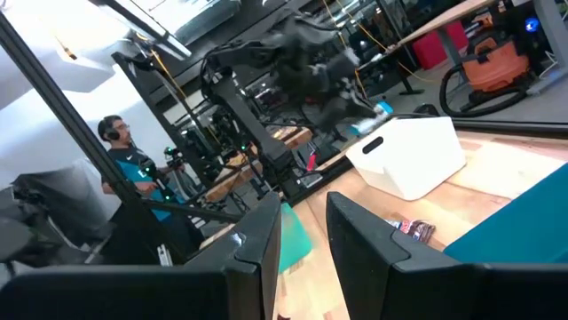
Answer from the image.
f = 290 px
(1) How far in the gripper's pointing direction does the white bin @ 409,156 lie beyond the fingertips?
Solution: 12.8 inches
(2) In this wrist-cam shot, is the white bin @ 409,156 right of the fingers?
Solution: yes
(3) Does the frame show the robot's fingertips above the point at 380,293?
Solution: yes
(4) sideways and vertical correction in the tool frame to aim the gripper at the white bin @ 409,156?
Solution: right: 7.2 inches, down: 3.9 inches
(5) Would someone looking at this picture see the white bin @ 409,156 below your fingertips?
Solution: no
